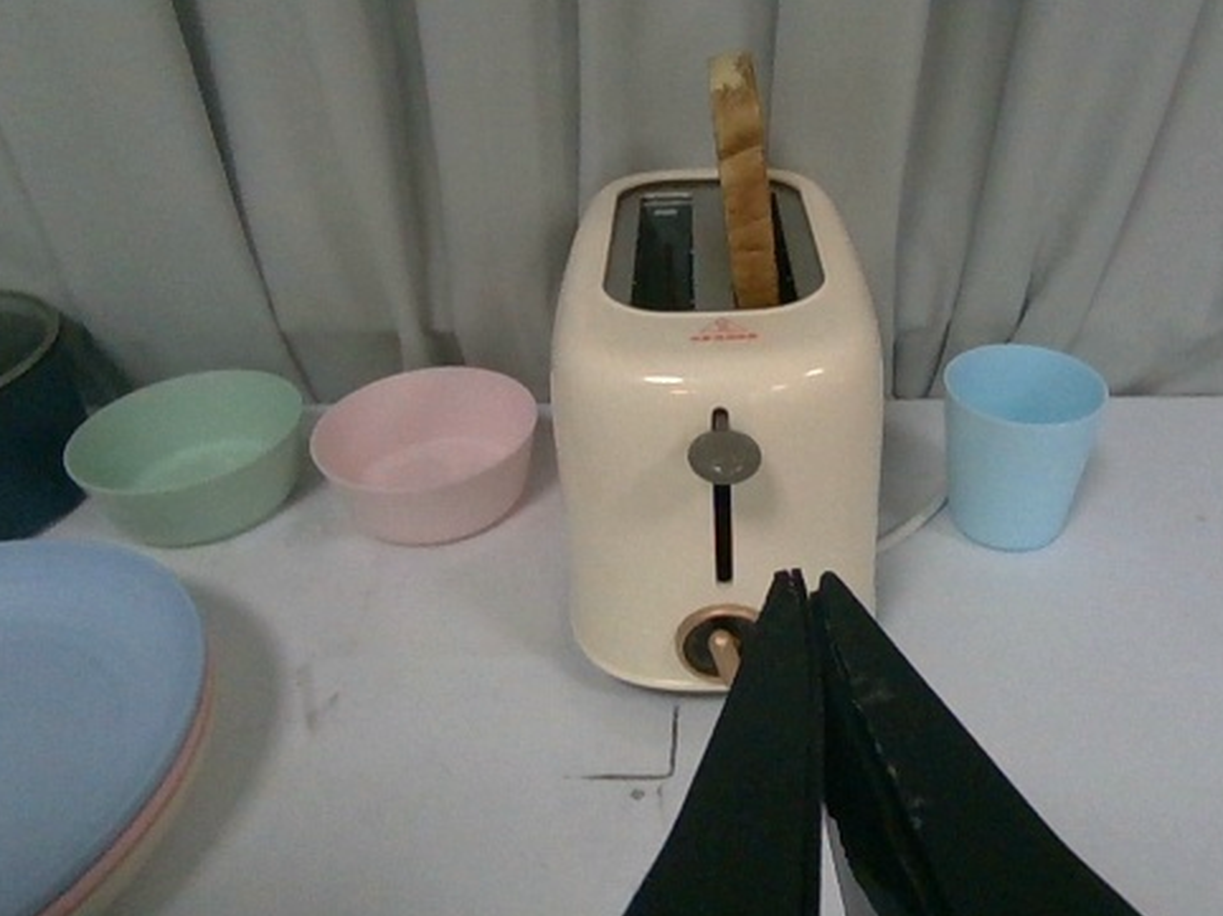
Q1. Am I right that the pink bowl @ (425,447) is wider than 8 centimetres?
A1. Yes.

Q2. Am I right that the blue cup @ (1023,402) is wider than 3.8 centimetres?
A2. Yes.

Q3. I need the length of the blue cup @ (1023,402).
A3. 10.1 centimetres.

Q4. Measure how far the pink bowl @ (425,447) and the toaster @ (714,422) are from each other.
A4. 28.1 centimetres.

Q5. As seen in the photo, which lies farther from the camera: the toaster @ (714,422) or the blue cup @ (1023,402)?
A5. The blue cup.

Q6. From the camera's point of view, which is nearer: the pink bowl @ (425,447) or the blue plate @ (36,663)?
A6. The blue plate.

